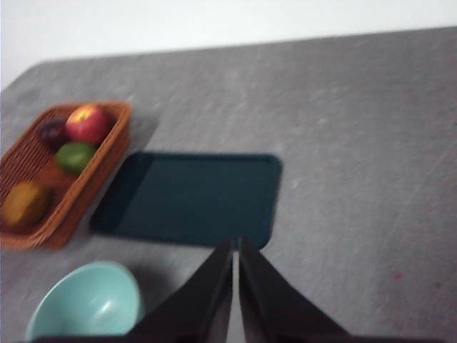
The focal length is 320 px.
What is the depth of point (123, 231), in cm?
45.5
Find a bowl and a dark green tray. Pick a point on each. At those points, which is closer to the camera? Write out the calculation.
Bowl: at (96, 300), depth: about 38.0 cm
Dark green tray: at (201, 199), depth: about 46.2 cm
Compare the depths: 38.0 < 46.2
Closer: bowl
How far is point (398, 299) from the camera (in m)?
0.326
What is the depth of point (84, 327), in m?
0.375
